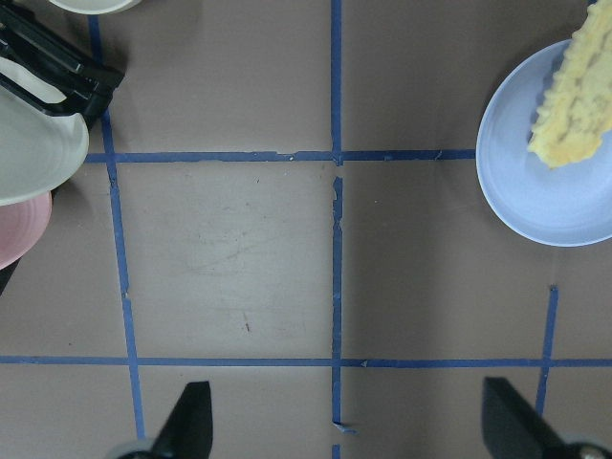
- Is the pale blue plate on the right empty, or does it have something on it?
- It has something on it
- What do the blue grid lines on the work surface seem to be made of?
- Adhesive tape
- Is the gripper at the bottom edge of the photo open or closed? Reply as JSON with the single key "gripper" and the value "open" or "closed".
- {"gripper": "open"}
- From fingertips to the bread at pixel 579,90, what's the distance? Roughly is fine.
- The separation between the fingertips and the bread at pixel 579,90 measures 0.40 metres.
